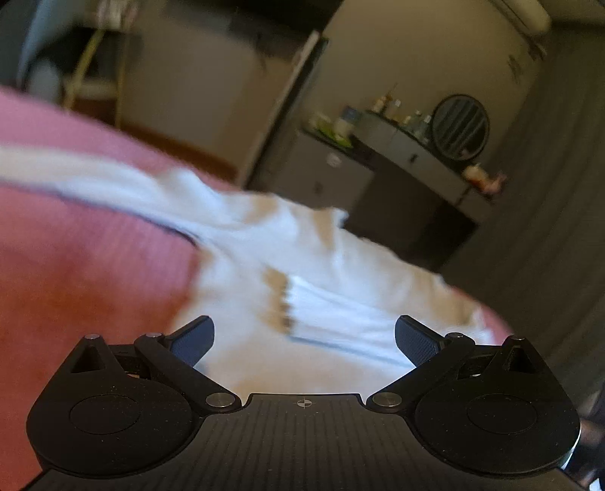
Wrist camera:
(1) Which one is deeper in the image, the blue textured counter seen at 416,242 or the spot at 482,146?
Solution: not in frame
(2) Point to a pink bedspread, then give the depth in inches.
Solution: 87,264, 8 inches
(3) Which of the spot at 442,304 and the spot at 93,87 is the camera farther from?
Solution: spot at 93,87
